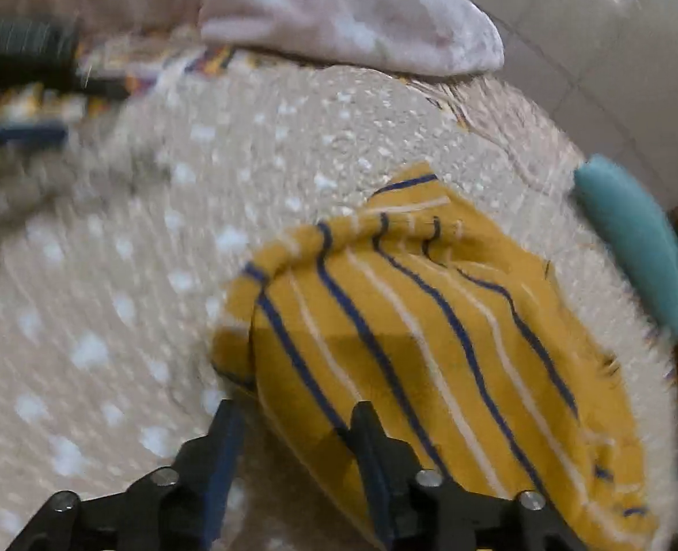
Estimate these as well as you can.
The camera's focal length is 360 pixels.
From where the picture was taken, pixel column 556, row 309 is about 10.9 inches away.
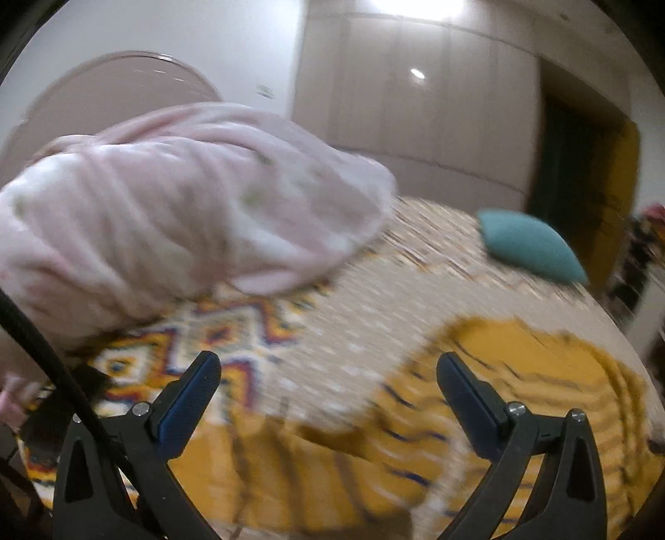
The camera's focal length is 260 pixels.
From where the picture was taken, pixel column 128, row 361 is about 9.3 inches away.
